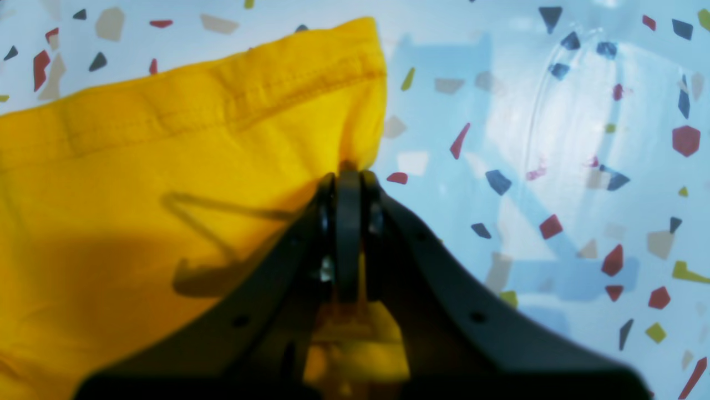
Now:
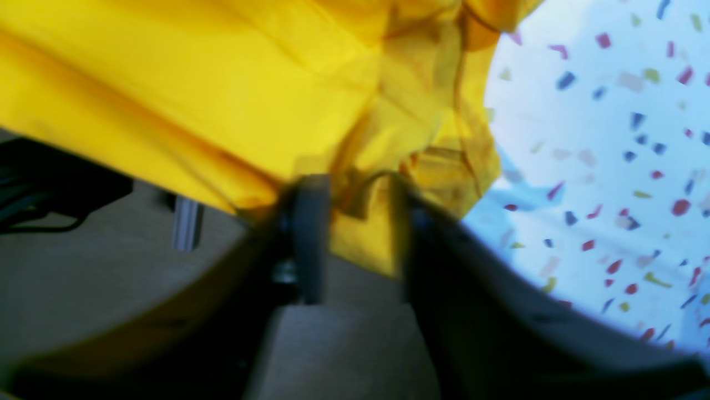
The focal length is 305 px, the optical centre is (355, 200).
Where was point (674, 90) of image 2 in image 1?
out of view
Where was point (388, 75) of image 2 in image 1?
out of view
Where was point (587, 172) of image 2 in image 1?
out of view
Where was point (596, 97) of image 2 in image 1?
out of view
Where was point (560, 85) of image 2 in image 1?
out of view
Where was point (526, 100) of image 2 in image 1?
out of view
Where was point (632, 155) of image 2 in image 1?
out of view
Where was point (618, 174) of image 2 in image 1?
out of view
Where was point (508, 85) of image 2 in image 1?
out of view
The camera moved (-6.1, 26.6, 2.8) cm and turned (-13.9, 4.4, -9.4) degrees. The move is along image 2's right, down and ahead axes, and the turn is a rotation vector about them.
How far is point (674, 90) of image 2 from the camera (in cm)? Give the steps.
Match in image 1: out of view, so can't triangulate
Depth: about 16.2 cm
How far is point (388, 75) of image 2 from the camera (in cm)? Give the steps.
Match in image 1: out of view, so can't triangulate
Depth: about 13.5 cm
